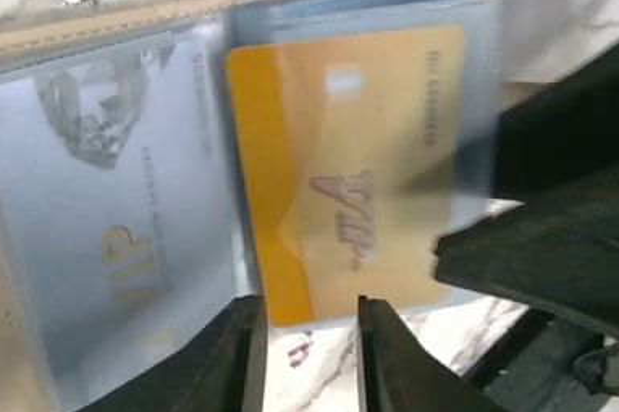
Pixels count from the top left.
<question>In a horizontally flipped copy of this photo, which side of the pale grey-blue credit card at pixel (92, 225) would the orange-yellow credit card at pixel (343, 184) be on: right or left?
A: left
B: right</question>
<answer>A</answer>
<question>Which side of the frame, right or left, is free of the pale grey-blue credit card at pixel (92, 225)?
A: right
B: left</question>
<answer>A</answer>
